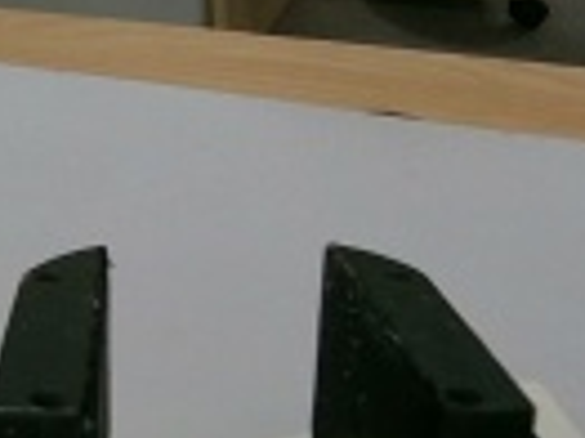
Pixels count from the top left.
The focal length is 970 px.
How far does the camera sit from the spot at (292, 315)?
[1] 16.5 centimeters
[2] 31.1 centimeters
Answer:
[2]
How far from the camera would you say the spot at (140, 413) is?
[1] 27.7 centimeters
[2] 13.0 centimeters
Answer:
[1]
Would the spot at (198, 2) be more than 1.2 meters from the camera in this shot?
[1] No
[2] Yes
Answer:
[2]
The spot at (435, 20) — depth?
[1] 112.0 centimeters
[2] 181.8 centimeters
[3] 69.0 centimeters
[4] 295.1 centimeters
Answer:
[2]
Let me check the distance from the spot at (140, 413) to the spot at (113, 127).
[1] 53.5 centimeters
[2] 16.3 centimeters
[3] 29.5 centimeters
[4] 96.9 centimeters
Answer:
[2]
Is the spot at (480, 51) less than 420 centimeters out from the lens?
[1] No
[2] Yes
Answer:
[2]
